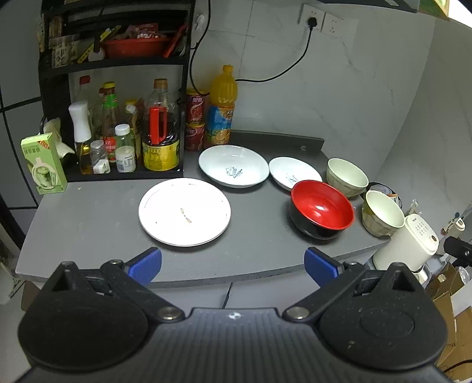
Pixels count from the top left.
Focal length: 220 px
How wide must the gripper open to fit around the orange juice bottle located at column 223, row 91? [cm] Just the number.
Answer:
7.1
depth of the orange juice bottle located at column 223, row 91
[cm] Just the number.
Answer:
55.3
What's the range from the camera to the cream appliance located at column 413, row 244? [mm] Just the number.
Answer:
557
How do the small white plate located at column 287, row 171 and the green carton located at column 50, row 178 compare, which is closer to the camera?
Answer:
green carton
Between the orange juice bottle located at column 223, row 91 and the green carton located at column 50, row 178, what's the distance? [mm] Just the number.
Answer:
525
